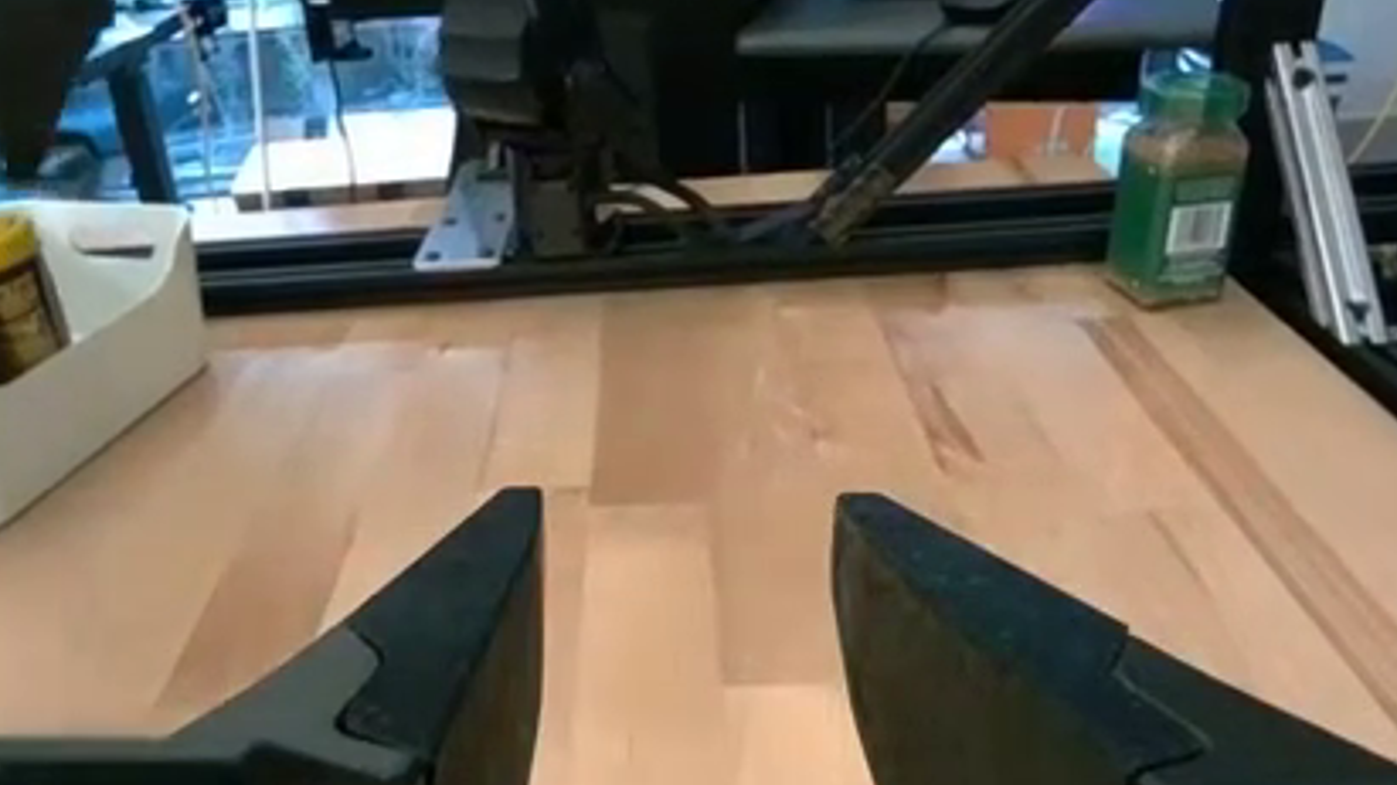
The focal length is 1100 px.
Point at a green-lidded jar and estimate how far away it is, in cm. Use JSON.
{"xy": [1181, 171], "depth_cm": 51.2}
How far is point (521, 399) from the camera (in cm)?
51.8
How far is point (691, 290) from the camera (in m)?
0.604
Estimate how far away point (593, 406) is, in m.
0.508
